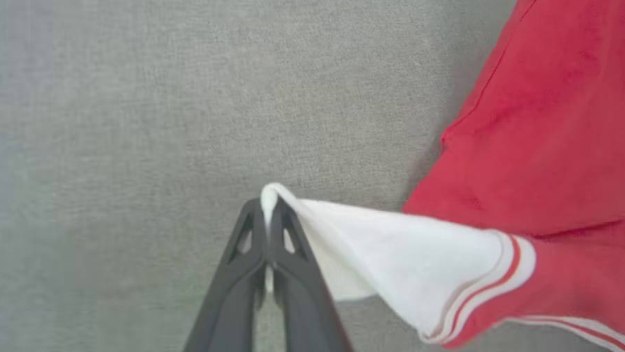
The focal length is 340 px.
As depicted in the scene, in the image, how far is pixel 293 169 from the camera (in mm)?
227

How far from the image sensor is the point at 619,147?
23.8cm

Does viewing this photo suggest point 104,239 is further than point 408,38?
No

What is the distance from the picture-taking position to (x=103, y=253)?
7.64 inches

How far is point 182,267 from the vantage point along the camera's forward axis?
202mm

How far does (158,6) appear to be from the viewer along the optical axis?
0.25m

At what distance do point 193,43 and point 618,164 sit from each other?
0.992 ft

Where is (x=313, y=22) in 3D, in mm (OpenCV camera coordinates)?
(1, -121, 262)

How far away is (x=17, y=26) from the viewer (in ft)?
0.74

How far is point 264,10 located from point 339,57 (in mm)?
72

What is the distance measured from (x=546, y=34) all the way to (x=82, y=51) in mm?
315

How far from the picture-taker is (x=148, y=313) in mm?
194

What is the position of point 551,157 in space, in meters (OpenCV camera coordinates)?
(0.150, -0.012, 0.229)

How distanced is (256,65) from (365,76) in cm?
8.1

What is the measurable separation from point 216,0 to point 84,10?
0.336ft

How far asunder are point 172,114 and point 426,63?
0.19 m

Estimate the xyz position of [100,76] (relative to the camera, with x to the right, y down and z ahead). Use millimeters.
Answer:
(-150, -70, 222)

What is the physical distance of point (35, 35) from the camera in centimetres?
22.5

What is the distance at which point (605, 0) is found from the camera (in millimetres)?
215
